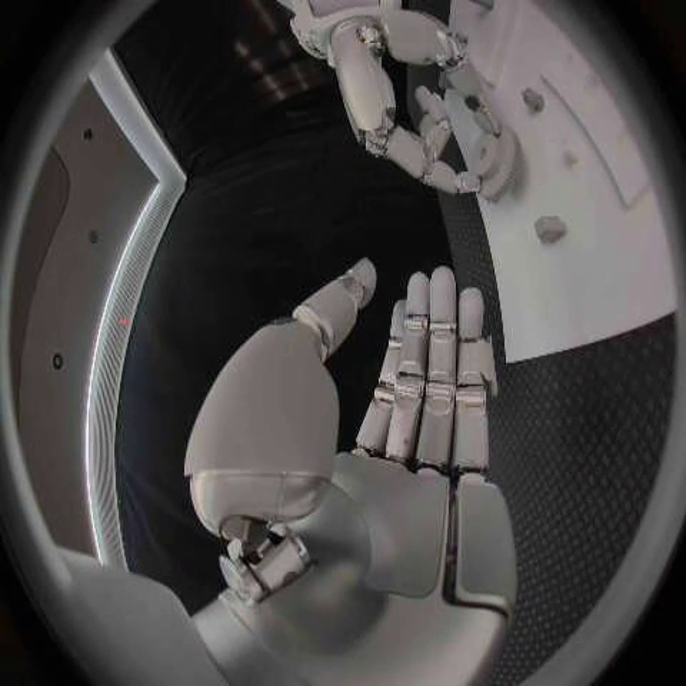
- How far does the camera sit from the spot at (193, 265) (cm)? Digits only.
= 85.6
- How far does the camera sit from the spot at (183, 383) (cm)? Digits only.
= 71.4
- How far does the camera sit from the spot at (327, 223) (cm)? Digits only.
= 72.2
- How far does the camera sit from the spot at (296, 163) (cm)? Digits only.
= 87.4
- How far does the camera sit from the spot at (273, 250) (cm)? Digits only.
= 75.8
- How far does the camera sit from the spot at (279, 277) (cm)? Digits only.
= 72.1
